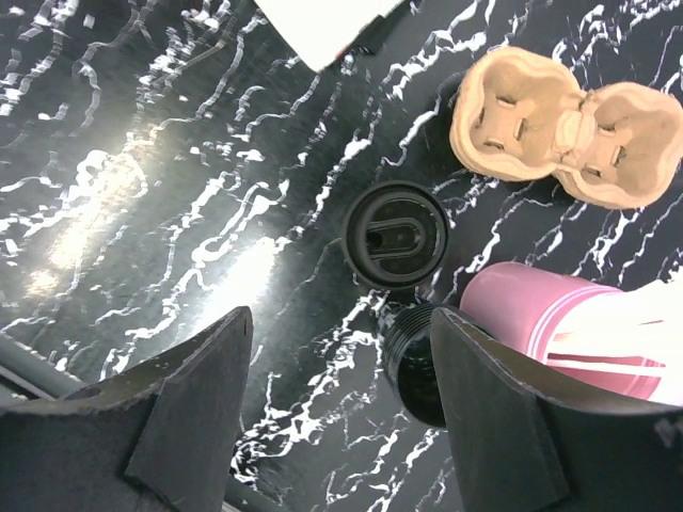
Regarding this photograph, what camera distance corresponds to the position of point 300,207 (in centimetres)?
41.9

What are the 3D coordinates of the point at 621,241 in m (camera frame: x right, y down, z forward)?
(0.311, -0.021, 0.466)

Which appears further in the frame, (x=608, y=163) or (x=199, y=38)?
(x=608, y=163)

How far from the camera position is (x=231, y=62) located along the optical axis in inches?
15.45

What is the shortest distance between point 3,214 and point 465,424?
1.503ft

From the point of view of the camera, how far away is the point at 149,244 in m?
0.408

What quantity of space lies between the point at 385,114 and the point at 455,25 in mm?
112

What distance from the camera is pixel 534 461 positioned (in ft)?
0.226

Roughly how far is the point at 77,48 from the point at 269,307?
298 mm

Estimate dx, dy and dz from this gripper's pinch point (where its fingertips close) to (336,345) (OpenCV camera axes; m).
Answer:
(-0.008, 0.070, 0.295)

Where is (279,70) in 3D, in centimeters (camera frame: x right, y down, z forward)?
(-6.4, -18.2, 39.9)

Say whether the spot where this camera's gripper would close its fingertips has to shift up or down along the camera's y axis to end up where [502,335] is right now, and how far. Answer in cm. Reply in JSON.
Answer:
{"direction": "down", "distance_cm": 4.5}

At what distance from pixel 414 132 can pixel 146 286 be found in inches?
12.16

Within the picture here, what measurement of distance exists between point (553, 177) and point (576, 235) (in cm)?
7.0

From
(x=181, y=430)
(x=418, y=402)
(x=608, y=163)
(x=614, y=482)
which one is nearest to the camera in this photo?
(x=614, y=482)

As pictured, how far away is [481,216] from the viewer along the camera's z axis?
17.43 inches

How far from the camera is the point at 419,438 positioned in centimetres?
47.1

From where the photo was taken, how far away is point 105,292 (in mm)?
409

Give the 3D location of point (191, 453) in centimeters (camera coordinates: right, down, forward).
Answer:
(-3.4, 4.2, 9.0)

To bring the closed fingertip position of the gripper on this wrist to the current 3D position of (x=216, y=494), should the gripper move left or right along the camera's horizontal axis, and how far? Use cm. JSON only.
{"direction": "left", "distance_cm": 3.2}

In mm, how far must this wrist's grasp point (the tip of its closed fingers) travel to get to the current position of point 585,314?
243

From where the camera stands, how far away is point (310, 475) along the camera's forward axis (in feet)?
1.517

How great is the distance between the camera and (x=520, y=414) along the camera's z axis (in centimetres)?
7.4

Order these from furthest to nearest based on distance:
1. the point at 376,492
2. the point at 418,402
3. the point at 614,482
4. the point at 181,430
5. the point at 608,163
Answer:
the point at 376,492 > the point at 608,163 > the point at 418,402 > the point at 181,430 > the point at 614,482

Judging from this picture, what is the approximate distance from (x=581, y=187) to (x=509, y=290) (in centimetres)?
11.7

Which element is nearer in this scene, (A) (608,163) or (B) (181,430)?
(B) (181,430)

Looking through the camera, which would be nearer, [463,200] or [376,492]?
[463,200]
